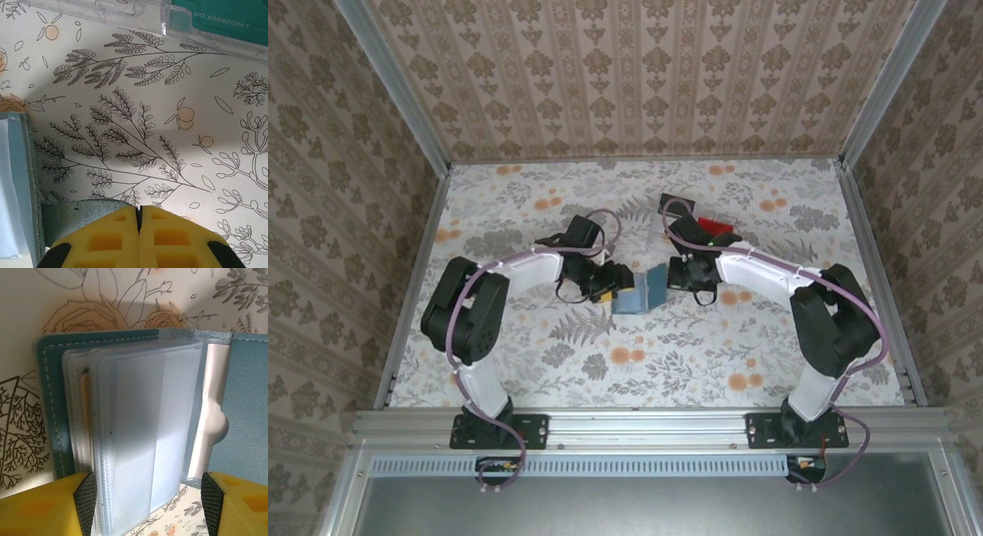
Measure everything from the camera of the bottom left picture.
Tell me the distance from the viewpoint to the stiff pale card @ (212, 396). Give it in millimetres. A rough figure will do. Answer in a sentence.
From the lens, the stiff pale card @ (212, 396) is about 112 millimeters away.
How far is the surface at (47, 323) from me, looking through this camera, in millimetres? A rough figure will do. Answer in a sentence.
Relative to the camera, the surface at (47, 323) sits at a depth of 80 millimeters.
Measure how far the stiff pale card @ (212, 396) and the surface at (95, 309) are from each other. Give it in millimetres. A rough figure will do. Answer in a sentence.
Measured in 3D, the distance from the stiff pale card @ (212, 396) to the surface at (95, 309) is 71 millimeters.
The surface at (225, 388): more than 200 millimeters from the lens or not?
no
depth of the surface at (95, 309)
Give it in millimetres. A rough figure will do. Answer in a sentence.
The surface at (95, 309) sits 88 millimeters from the camera.
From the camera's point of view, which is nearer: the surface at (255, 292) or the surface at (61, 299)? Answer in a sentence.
Comparing the surface at (255, 292) with the surface at (61, 299), the nearer to the camera is the surface at (61, 299).
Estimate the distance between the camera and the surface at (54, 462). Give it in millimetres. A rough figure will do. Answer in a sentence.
The distance from the camera to the surface at (54, 462) comes out to 89 millimeters.
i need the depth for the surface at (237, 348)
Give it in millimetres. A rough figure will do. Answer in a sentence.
Looking through the camera, the surface at (237, 348) is about 102 millimeters away.
